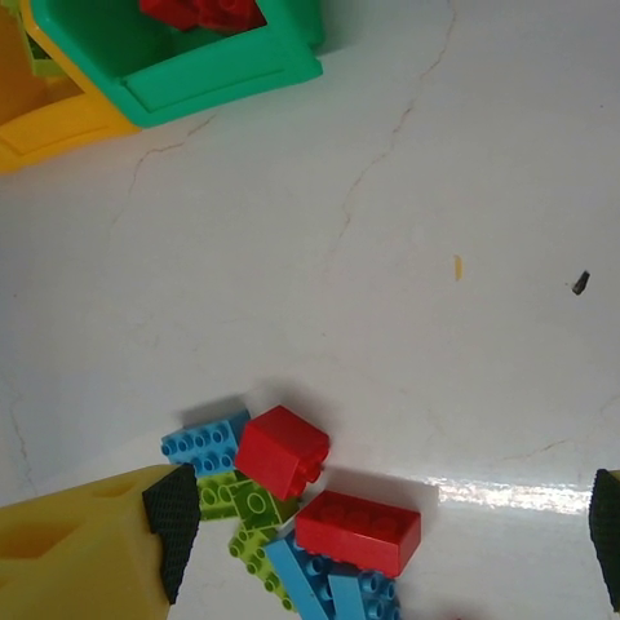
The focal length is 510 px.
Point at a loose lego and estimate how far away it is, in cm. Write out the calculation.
Position in the image: (358, 530)
Edges: (295, 517), (416, 548)
Apparent size = √((416 - 295)² + (548 - 517)²) = 125 px
Actual size ≈ 6.8 cm
Distance from the camera = focal length · actual size / apparent size = 510 · 6.8 / 125 = 27.7 cm
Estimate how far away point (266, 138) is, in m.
0.287
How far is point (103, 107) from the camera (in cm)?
27.8
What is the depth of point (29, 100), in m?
0.338
